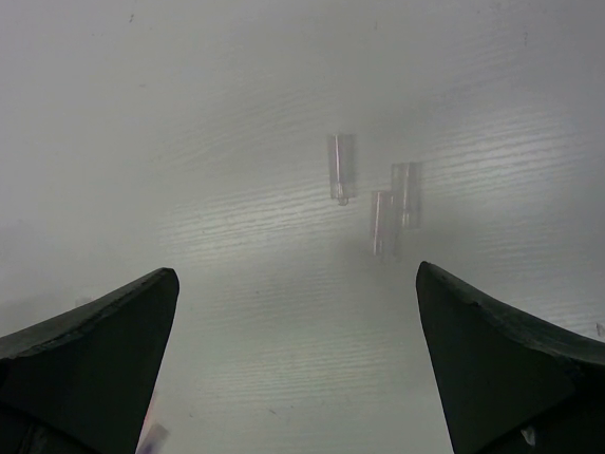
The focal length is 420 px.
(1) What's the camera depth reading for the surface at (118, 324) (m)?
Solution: 0.105
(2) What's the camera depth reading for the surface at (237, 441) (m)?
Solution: 0.294
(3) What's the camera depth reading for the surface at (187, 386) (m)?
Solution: 0.304
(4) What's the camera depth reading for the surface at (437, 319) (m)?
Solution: 0.124
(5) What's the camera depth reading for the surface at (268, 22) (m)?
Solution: 0.270
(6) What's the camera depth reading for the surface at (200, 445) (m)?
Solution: 0.303
